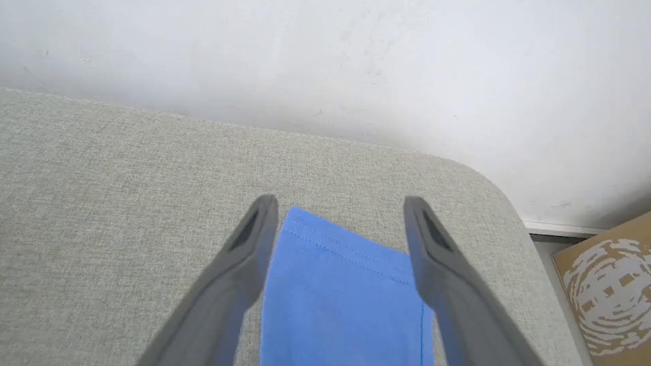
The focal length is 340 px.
(1) Compute the depth of the blue sleeve at pixel (343,313) in camera coordinates. A rough figure will do.
Solution: 0.21 metres or so.
(2) Camera-to-pixel (612,241) range? A rough figure will do.
Solution: I'd estimate 0.60 metres.
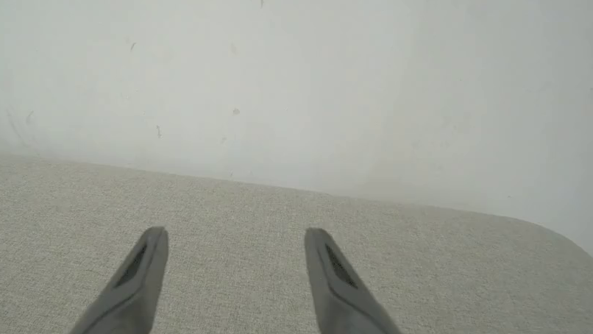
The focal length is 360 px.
(3) Compute the depth of pixel (81,112) in camera coordinates. A rough figure will do.
Solution: 0.55 metres or so.
(4) Camera-to-pixel (79,87) range? A rough figure will do.
Solution: I'd estimate 0.53 metres.
